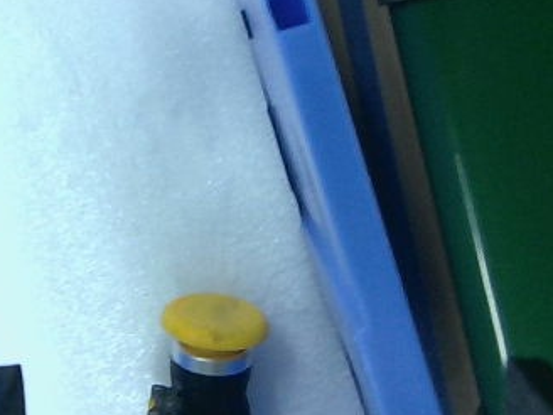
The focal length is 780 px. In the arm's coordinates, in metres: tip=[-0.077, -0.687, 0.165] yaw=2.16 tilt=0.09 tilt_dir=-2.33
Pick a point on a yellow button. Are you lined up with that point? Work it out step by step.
Yellow button: pixel (216, 324)
Where the gripper would land: (239, 241)
Offset right in the image ≈ -0.008 m
Offset up in the image ≈ -0.023 m
Image right, in the arm's axes = (cos(yaw), sin(yaw)) = (cos(2.16), sin(2.16)) = (-0.556, 0.831)
Image up, in the arm's axes = (-sin(yaw), cos(yaw)) = (-0.831, -0.556)
Move = offset right * image right + offset up * image up = -0.008 * (-0.556, 0.831) + (-0.023) * (-0.831, -0.556) = (0.024, 0.006) m
Goal = tip + move = (-0.077, -0.687) + (0.024, 0.006) = (-0.053, -0.681) m
Distance to move = sqrt(0.024^2 + 0.006^2) = 0.025 m
Lined up (within 0.02 m)? 0.025 >= 0.02, so no
